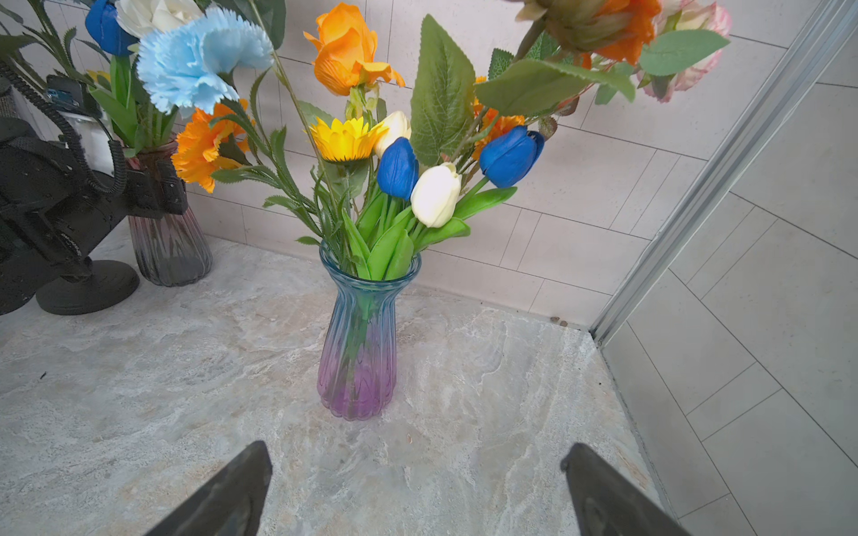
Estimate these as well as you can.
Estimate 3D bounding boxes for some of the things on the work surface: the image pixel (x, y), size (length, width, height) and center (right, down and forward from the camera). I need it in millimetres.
dark glass vase: [357, 374]; [93, 38, 205]; [-80, 98, 337] mm

